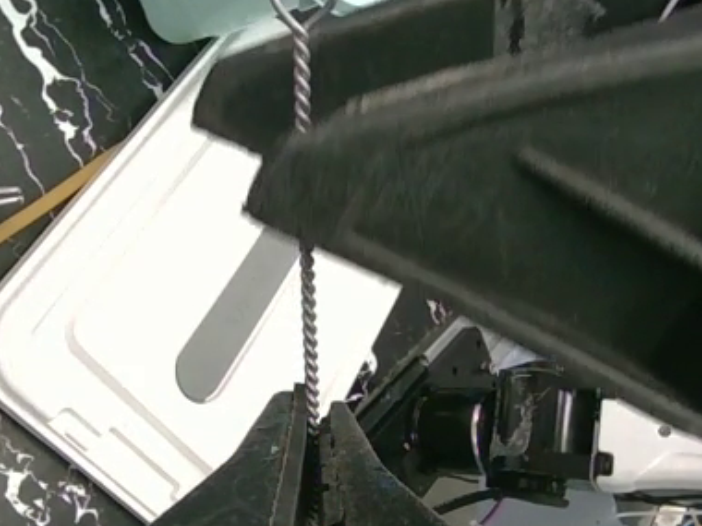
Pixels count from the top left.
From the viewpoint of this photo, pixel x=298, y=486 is 0.095 m away.
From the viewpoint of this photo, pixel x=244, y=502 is 0.087 m away.
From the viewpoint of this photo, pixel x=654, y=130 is 0.115 m away.
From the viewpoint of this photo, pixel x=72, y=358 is 0.375 m away.
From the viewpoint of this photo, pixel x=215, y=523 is 0.080 m away.
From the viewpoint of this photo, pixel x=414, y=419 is 0.573 m away.
